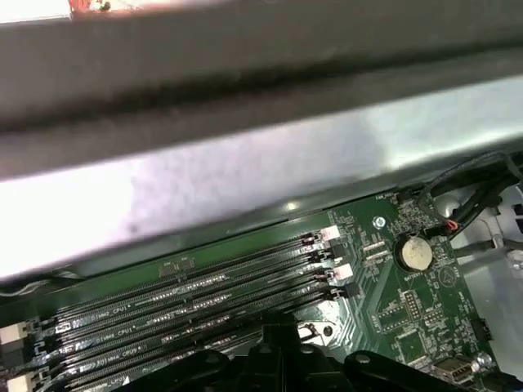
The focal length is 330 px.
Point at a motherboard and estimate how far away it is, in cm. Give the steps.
Position in the image: (365, 269)
Opposite edges: (45, 293), (468, 291)
Size in pixels = √((468 − 45)² + (293 − 291)²) = 423 px
True size ≈ 23.3 cm
Distance from the camera = focal length × true size ÷ size in pixels = 330 × 23.3 ÷ 423 = 18.2 cm
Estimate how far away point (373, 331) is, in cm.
17.9
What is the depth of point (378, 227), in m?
0.193
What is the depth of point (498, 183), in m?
0.223
